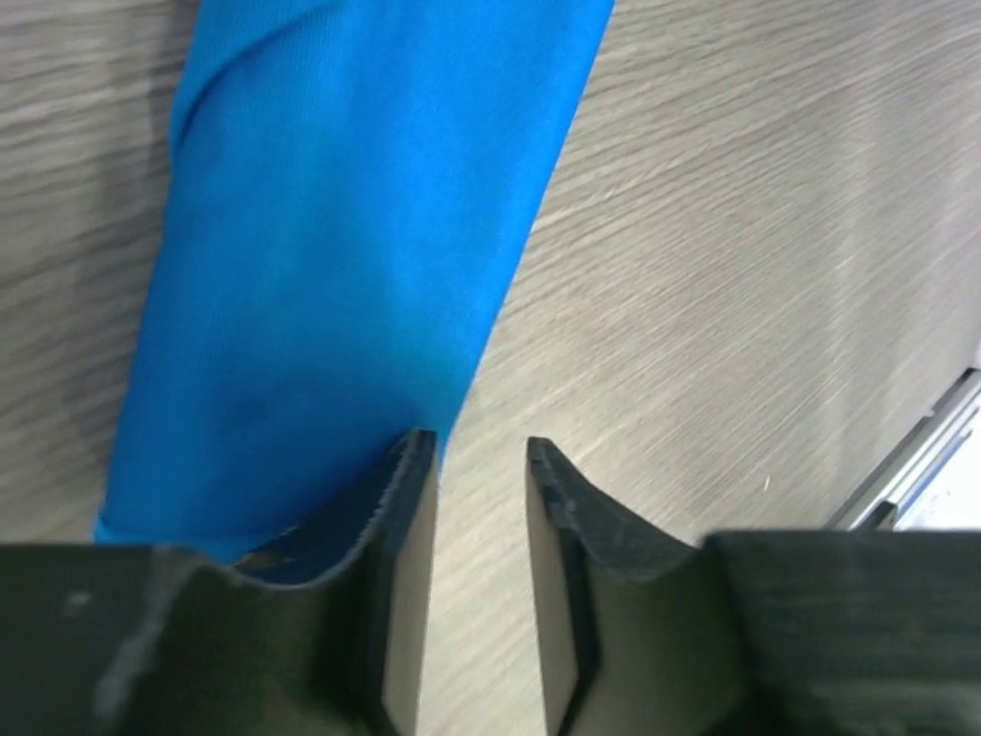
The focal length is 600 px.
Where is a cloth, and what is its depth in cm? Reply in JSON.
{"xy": [365, 146], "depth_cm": 11.6}
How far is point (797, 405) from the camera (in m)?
0.312
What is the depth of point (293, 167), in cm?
10.8
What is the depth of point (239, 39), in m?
0.098
